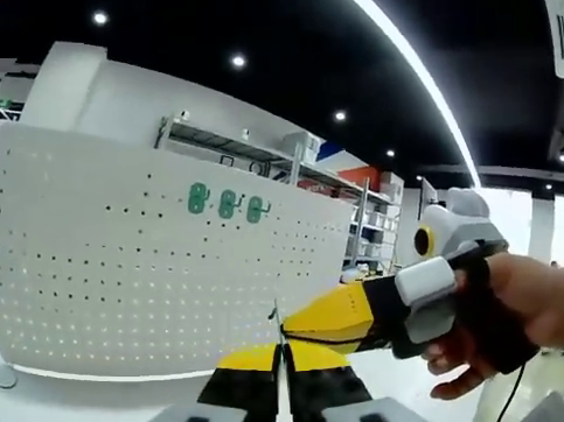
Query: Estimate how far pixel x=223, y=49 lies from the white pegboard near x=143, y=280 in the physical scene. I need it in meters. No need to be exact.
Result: 2.9 m
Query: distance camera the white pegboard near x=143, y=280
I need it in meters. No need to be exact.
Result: 0.3 m
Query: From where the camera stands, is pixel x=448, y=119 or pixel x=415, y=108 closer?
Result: pixel x=448, y=119
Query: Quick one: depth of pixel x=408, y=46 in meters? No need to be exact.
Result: 1.4 m
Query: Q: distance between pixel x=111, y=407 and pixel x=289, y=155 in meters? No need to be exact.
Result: 2.9 m
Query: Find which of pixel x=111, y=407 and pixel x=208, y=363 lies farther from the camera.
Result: pixel x=208, y=363
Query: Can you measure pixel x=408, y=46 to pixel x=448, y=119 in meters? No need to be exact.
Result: 1.3 m
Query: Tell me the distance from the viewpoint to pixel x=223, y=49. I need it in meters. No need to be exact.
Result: 2.4 m
